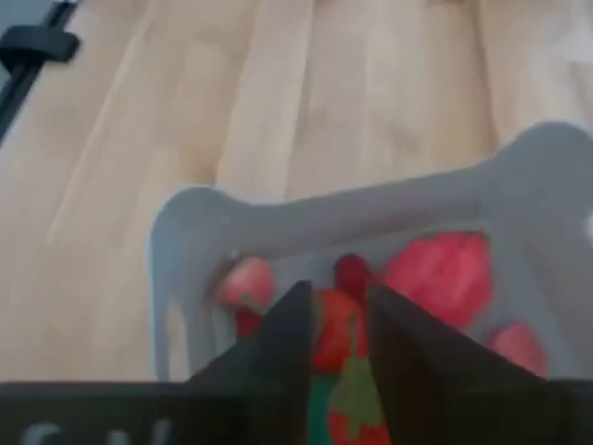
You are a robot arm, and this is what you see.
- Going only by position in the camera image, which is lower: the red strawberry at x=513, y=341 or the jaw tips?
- The red strawberry at x=513, y=341
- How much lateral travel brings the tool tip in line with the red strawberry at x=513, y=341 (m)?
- Right: 0.091 metres
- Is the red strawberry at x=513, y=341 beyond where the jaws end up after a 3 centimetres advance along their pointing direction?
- Yes
